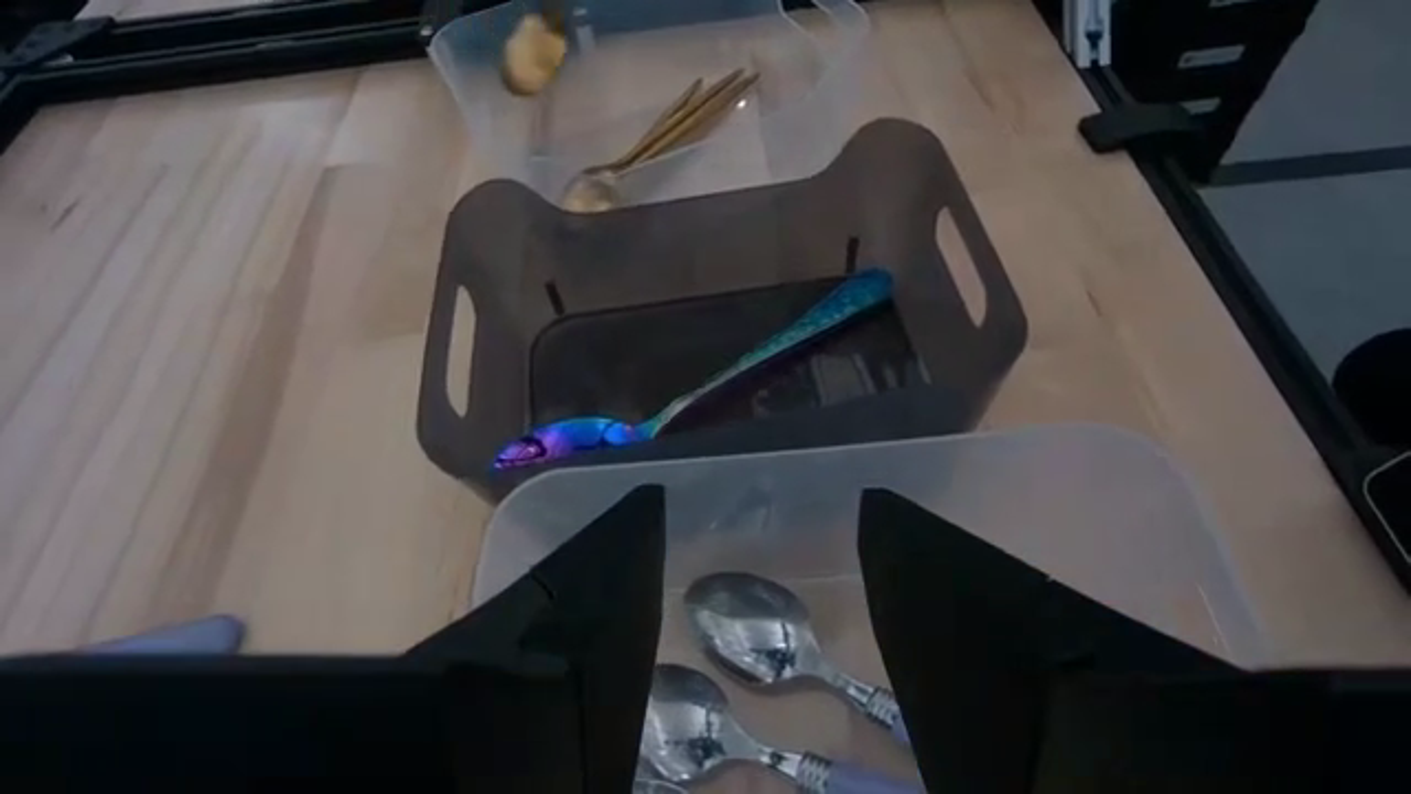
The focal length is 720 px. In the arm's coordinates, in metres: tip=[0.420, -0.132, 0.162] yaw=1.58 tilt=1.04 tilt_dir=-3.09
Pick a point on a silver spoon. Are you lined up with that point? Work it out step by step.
Silver spoon: pixel (697, 739)
Where the gripper would land if it went straight down: (781, 770)
Offset right in the image ≈ -0.027 m
Offset up in the image ≈ 0.010 m
Image right, in the arm's axes = (cos(yaw), sin(yaw)) = (cos(1.58), sin(1.58)) = (-0.009, 1.000)
Image up, in the arm's axes = (-sin(yaw), cos(yaw)) = (-1.000, -0.009)
Move = offset right · image right + offset up · image up = -0.027 · (-0.009, 1.000) + 0.010 · (-1.000, -0.009) = (-0.010, -0.027) m
New position = tip + move = (0.420, -0.132) + (-0.010, -0.027) = (0.410, -0.159) m
Length of the move = √((-0.010)² + (-0.027)²) = 0.029 m
Lined up (within 0.02 m)? 0.029 ≥ 0.02, so no
